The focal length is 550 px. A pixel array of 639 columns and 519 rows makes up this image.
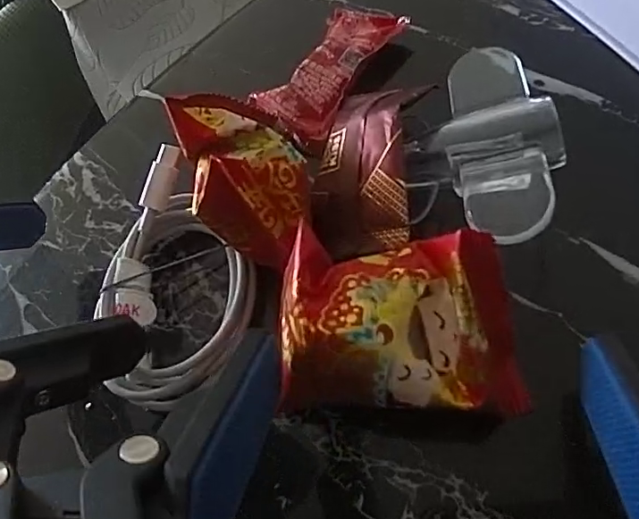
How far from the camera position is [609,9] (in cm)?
16.7

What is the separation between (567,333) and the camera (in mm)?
134

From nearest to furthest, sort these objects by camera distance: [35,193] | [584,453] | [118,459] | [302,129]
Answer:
[118,459], [584,453], [302,129], [35,193]

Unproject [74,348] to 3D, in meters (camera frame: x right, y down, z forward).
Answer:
(-0.059, 0.022, 0.122)

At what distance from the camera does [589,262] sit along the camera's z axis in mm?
141

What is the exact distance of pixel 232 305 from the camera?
6.15 inches

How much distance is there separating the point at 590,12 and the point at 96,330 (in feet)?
0.665

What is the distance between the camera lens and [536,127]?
14.1 centimetres

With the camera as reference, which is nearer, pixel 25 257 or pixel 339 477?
pixel 339 477

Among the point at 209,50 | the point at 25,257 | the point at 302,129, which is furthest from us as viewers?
the point at 209,50

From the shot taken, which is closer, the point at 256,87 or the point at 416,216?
the point at 416,216

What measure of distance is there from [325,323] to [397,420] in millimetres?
37

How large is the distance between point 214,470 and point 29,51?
88.5 cm

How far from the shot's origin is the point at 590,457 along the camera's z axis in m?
0.116

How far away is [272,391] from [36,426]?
11.0cm

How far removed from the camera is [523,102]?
0.480 feet

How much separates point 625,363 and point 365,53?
0.506ft

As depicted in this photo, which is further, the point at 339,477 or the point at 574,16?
the point at 574,16

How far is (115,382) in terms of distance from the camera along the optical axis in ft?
0.496

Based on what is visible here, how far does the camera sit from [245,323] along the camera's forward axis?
0.157 metres

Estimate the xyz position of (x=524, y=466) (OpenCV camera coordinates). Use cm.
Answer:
(4.7, 5.2, 12.1)

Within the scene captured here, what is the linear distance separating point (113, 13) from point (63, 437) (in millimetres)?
686

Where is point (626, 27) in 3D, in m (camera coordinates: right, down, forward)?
(0.110, -0.084, 0.164)
